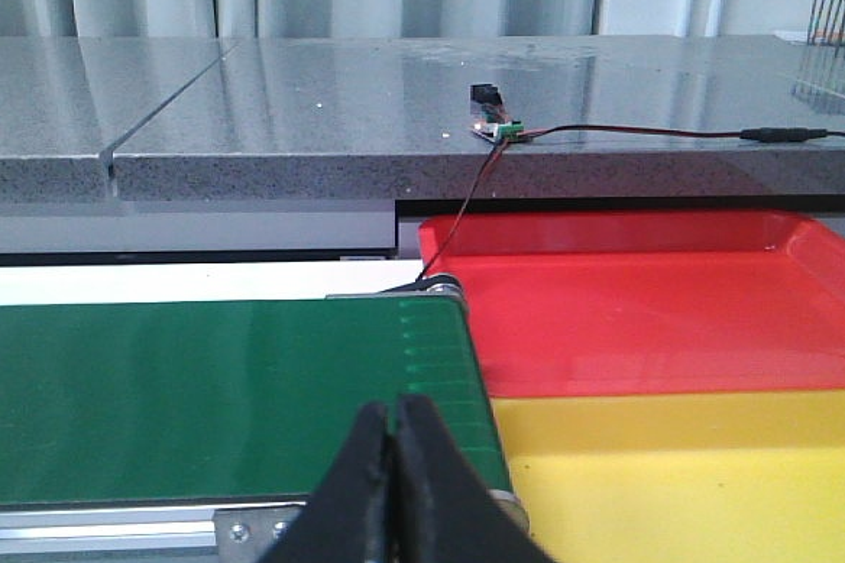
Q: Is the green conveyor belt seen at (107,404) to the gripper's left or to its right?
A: left
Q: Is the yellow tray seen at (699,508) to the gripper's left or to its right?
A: right
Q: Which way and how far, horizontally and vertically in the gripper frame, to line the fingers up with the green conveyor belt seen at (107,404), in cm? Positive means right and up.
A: (-12.2, -9.4)
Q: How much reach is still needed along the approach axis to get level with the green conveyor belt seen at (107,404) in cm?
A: 16.8
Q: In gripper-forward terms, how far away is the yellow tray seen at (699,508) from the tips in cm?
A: 17.3
